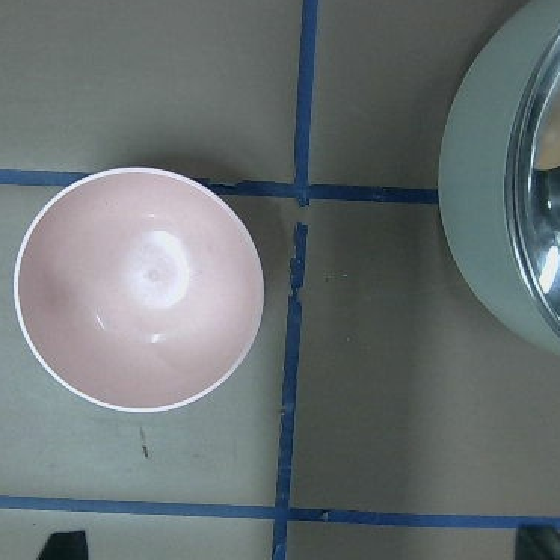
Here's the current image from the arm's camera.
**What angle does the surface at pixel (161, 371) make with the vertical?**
25 deg.

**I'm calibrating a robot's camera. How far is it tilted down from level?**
79 deg.

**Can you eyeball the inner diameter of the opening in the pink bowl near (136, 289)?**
13.9 centimeters.

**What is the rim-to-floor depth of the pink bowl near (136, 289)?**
6.0 centimeters.

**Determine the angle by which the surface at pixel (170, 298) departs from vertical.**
86 deg.

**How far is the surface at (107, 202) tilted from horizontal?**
61 deg.

